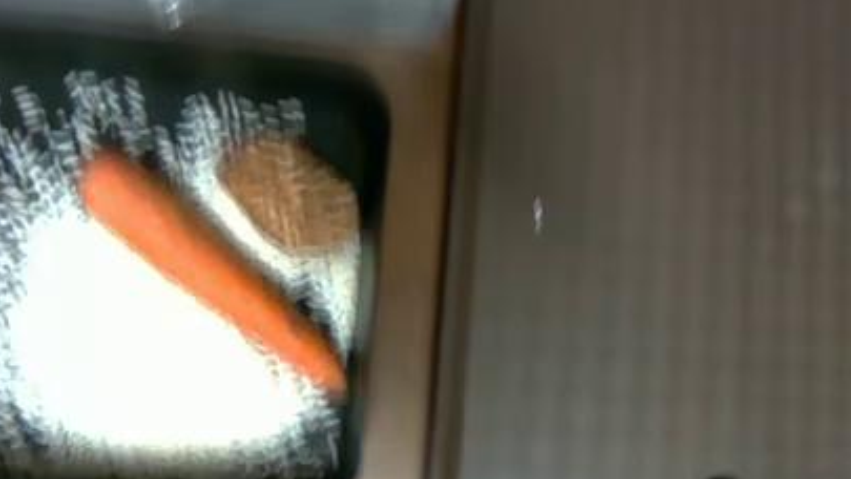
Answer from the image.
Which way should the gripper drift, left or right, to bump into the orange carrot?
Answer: left
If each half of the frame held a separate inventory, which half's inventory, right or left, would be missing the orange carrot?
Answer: right
